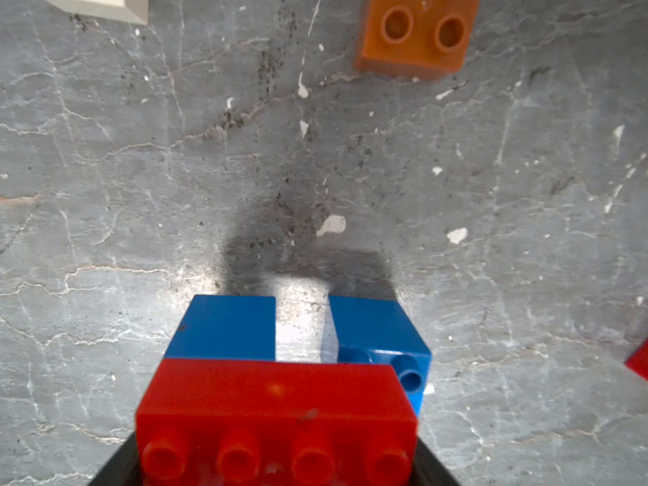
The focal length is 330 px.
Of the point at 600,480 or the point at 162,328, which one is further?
the point at 600,480

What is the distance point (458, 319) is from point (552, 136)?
0.077 metres

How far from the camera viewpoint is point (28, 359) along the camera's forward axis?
145mm

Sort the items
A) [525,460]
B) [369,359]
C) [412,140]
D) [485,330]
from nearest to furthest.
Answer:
[369,359] < [412,140] < [485,330] < [525,460]

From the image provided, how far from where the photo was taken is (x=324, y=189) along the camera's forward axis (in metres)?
0.137

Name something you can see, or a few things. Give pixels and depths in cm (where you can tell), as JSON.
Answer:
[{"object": "long red brick", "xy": [277, 412], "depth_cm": 7.4}, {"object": "blue brick", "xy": [225, 329]}, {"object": "gray floor", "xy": [29, 209], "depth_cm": 12.7}]

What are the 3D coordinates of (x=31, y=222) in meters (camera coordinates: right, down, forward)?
(-0.129, -0.009, 0.128)

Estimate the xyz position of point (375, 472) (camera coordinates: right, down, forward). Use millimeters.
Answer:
(11, 48, 75)

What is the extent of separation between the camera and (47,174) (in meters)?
0.124

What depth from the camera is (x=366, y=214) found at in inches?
5.55

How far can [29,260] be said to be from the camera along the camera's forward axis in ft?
0.436

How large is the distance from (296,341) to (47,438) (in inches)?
5.85

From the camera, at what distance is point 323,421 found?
7.5cm

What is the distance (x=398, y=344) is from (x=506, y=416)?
95 mm

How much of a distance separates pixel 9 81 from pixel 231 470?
0.508 feet

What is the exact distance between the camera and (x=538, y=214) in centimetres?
14.7

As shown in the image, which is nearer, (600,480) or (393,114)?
(393,114)

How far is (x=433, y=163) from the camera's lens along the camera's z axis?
13.8cm
